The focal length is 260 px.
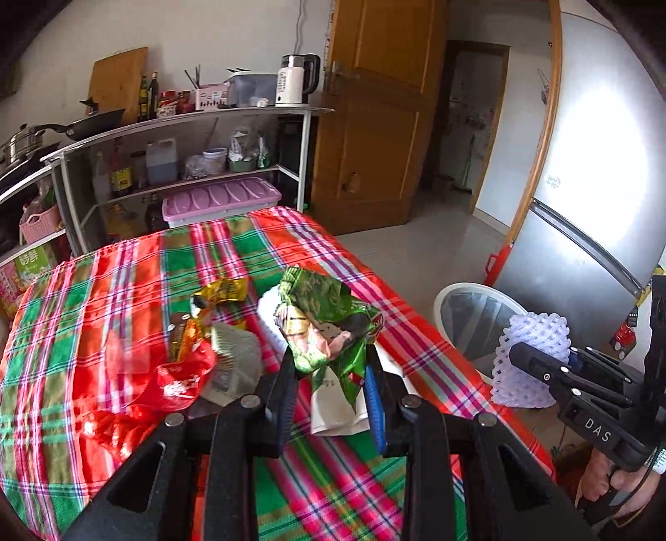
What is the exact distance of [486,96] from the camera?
2255 millimetres

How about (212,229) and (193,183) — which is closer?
(212,229)

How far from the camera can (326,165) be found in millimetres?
1178

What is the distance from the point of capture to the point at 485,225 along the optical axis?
2.140 m

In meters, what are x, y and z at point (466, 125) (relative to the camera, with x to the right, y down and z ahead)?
(1.877, -2.203, 2.617)

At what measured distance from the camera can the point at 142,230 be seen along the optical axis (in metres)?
1.023

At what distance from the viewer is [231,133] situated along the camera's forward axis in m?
1.099

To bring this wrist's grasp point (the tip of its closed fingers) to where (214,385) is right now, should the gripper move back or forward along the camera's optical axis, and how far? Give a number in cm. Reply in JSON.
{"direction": "forward", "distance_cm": 2.4}

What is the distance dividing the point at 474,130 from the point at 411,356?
3.897m

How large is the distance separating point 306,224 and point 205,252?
182mm

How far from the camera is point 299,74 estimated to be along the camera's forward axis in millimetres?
714

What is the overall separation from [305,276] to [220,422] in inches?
2.80

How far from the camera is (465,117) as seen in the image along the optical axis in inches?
99.77

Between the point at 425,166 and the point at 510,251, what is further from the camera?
the point at 425,166

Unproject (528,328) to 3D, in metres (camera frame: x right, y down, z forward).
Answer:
(0.140, 0.030, 0.139)

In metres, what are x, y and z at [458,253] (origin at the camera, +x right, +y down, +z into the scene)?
(0.870, -0.221, 1.570)

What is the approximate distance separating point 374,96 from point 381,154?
348mm

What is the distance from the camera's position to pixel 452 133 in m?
2.582

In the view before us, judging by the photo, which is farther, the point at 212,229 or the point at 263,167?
the point at 263,167

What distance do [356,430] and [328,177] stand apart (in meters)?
1.240

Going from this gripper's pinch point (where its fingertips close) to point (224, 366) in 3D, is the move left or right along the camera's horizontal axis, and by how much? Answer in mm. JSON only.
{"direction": "left", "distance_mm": 77}

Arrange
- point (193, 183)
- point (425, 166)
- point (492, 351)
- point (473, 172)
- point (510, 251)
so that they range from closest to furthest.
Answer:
point (492, 351), point (510, 251), point (193, 183), point (425, 166), point (473, 172)

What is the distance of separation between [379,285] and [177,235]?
32.5cm

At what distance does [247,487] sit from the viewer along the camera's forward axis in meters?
0.044

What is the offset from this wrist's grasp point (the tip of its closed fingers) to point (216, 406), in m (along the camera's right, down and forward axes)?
(-0.077, 0.047, 0.018)

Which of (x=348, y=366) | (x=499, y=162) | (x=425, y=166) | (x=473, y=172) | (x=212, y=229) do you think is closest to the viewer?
(x=348, y=366)

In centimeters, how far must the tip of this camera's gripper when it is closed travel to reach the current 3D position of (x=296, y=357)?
3.5
